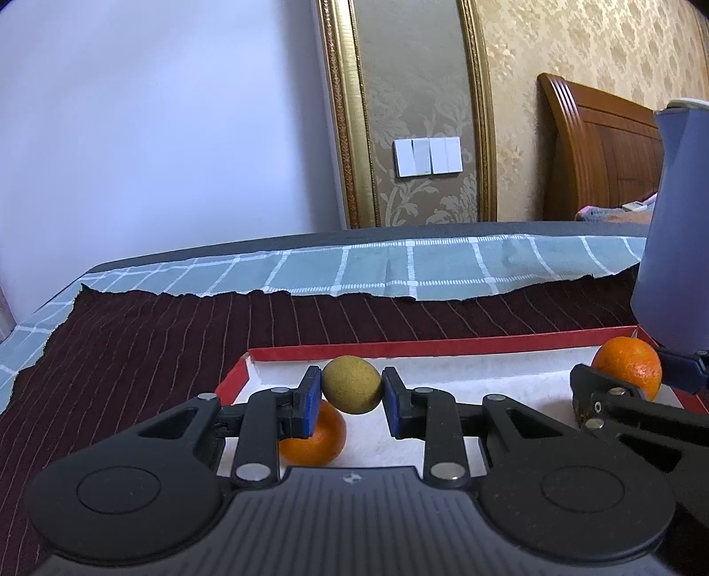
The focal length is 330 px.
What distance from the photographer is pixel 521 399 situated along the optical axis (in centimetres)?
19.8

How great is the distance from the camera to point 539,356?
0.693 feet

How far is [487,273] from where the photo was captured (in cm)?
37.6

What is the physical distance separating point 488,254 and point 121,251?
3.017ft

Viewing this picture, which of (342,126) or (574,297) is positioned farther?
(342,126)

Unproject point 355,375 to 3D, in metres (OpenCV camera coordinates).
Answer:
(0.002, 0.034, 0.139)

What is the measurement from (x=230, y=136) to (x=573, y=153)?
92.0cm

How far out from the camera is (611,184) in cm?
77.0

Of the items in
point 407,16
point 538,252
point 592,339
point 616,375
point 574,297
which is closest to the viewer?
point 616,375

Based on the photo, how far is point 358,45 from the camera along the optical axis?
593 millimetres

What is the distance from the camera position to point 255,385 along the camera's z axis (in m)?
0.233

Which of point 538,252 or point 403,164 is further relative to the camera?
point 403,164

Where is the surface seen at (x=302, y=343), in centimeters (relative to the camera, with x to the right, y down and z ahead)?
(-4.3, 4.3, 29.1)

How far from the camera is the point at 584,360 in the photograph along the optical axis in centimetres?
20.7

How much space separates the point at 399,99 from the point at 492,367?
67.0 cm

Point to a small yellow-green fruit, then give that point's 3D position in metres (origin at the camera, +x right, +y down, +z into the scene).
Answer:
(352, 384), at (0.000, 0.038, 0.137)

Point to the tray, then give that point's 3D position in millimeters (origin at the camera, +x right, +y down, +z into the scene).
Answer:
(443, 347), at (62, 36, 219)

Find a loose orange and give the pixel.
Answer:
(316,436)

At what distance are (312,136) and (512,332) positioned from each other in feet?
2.236

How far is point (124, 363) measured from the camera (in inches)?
11.25
